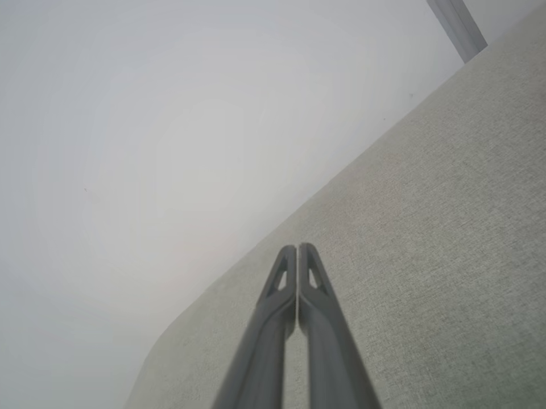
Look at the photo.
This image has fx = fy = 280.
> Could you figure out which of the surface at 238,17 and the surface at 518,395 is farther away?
The surface at 238,17.
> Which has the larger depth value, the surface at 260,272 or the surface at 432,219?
The surface at 260,272.
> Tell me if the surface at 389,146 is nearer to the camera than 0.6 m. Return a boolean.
True
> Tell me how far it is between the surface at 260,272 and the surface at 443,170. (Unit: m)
0.277 m.
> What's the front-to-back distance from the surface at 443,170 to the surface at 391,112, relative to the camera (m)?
0.263 m.
